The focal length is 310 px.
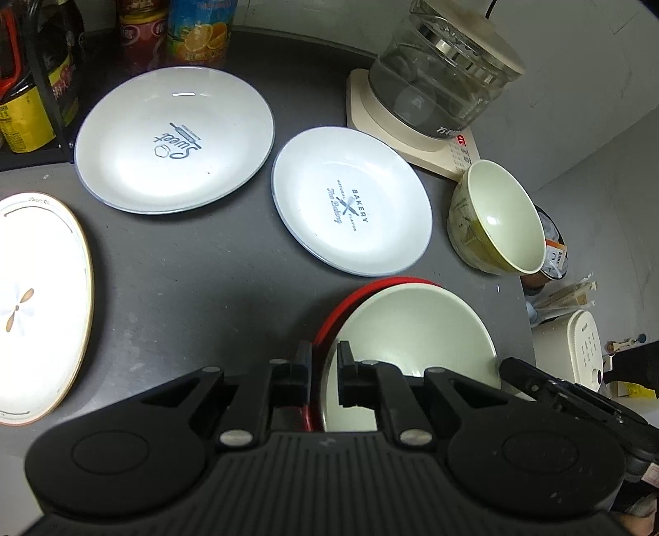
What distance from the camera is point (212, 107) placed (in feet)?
0.917

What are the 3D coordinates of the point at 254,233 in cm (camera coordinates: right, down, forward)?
(-6.5, -3.7, 27.0)

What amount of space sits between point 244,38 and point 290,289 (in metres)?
0.343

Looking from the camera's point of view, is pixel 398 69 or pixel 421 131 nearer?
pixel 398 69

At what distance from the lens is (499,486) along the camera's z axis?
39 millimetres

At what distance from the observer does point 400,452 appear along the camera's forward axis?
0.054 meters

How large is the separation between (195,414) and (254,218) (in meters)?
0.228

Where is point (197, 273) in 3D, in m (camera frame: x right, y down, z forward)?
(-0.108, -0.001, 0.241)

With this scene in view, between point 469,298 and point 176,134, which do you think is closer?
point 176,134

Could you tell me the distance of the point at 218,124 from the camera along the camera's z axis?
0.280 meters

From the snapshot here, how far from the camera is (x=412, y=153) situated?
0.346 m

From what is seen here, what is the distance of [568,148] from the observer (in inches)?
23.38

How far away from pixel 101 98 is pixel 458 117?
43.0 cm

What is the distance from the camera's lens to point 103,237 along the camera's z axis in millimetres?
218

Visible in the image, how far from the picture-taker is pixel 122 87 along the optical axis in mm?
224

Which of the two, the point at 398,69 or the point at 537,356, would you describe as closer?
the point at 398,69

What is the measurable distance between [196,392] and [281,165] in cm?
23.3
